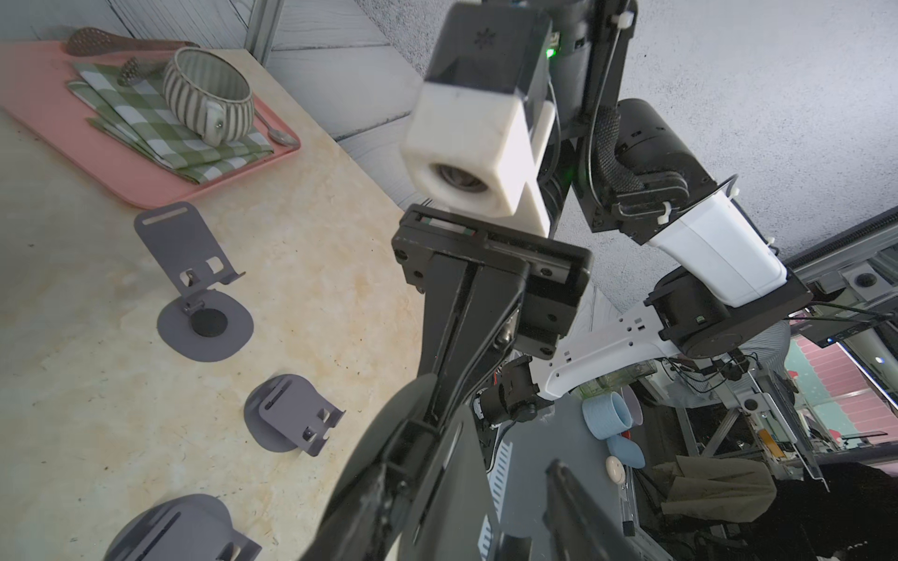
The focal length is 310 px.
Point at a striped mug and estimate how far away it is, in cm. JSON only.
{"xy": [207, 90], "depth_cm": 43.6}
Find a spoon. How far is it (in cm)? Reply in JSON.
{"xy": [278, 135], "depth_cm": 55.2}
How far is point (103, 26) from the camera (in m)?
0.42
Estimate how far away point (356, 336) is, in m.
0.49
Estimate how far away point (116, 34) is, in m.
0.42
